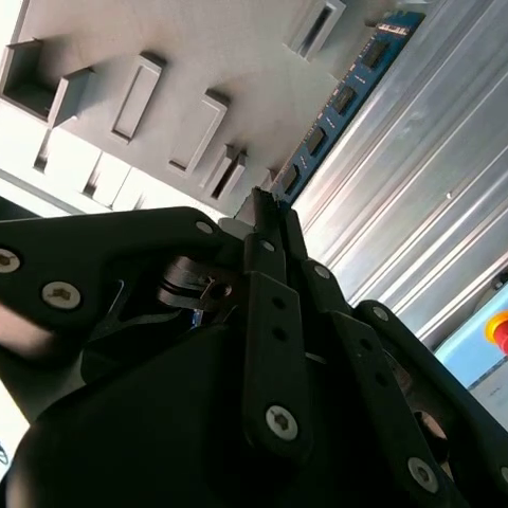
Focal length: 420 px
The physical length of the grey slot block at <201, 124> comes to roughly 5.7 cm.
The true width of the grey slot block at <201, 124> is 2.2 cm.
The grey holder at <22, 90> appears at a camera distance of 26.1 cm.
